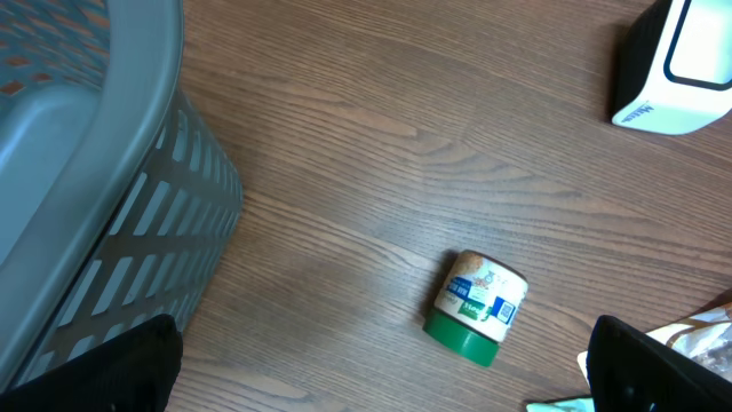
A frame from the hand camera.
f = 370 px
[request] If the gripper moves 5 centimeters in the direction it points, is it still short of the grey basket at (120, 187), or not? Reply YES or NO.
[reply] NO
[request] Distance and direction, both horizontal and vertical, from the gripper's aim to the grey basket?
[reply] 6.5 centimeters left and 3.4 centimeters up.
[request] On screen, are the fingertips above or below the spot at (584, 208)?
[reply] The fingertips appear below the spot at (584, 208) in the photo.
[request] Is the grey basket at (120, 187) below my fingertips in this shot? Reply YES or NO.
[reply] NO.
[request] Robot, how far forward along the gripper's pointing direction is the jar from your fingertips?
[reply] 16.5 centimeters from the fingertips.
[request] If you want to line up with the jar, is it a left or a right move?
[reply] Confirmed: right.
